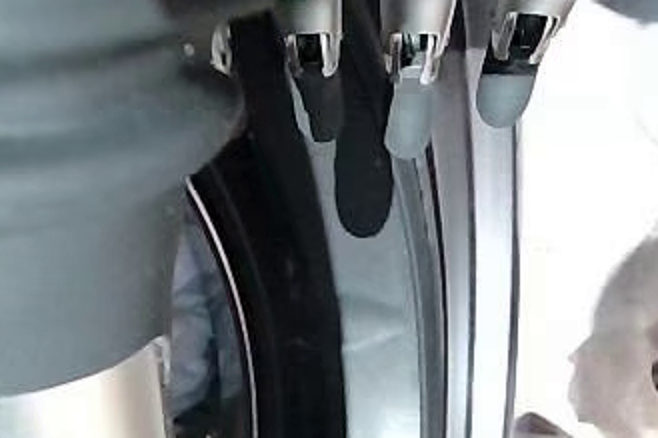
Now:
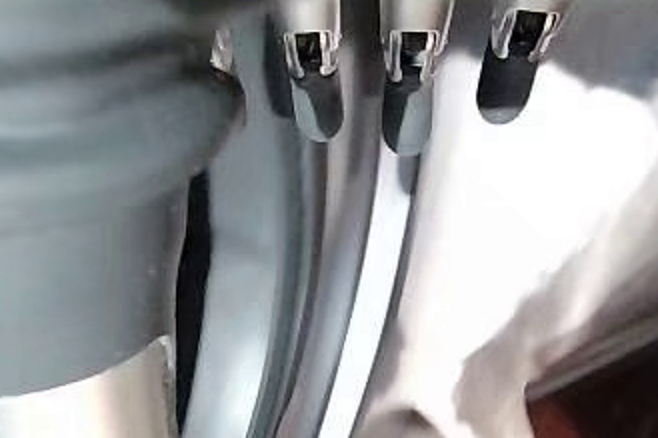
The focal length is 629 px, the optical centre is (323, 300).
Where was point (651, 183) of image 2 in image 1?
out of view
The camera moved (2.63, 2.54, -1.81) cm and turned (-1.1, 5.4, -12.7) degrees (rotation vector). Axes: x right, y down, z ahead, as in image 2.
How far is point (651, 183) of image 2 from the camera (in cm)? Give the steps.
Match in image 1: out of view, so can't triangulate
Depth by eye ≈ 56.7 cm
